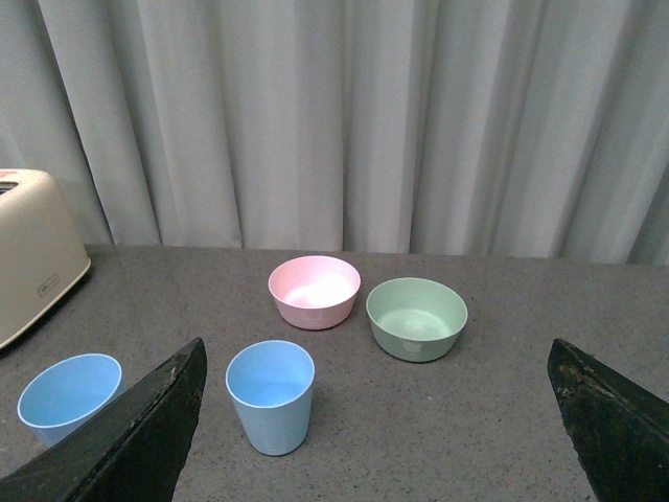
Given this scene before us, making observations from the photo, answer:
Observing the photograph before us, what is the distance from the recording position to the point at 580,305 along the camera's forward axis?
573 millimetres

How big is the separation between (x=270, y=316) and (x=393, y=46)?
38.8cm

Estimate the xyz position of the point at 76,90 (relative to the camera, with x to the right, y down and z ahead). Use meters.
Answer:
(-0.346, -0.222, 0.552)

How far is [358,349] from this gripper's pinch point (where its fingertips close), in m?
0.409

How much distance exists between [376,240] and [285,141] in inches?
8.71

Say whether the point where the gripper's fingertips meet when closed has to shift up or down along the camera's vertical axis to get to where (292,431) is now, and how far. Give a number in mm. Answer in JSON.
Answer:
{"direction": "down", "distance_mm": 129}

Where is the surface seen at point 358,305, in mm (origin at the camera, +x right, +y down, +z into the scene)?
(31, 68, 572)

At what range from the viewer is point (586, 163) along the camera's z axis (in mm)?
620

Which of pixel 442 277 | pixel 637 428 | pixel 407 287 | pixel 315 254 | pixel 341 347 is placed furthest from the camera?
pixel 315 254

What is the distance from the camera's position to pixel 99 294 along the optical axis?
1.968 feet

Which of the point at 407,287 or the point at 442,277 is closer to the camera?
the point at 407,287

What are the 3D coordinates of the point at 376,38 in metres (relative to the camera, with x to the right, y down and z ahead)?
(0.055, -0.286, 0.543)

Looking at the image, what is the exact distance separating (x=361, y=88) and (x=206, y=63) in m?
0.213

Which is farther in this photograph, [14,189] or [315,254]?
[315,254]

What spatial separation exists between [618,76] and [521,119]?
130mm

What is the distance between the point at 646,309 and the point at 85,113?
818mm

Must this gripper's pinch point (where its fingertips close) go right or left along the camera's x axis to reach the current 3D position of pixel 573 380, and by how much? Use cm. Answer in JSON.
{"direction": "right", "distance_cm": 4.4}

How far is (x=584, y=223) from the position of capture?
27.38 inches

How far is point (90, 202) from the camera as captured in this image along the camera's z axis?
67.8 cm

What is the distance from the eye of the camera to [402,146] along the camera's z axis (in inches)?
23.73

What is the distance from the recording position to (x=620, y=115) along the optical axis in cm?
60.4

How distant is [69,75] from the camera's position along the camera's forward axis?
543 millimetres

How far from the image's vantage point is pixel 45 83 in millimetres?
576

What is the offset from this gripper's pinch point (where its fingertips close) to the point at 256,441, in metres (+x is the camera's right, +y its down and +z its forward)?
(-0.077, 0.142, 0.265)

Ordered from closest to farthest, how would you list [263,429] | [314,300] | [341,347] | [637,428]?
1. [637,428]
2. [263,429]
3. [341,347]
4. [314,300]

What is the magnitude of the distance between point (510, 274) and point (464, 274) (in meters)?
0.072
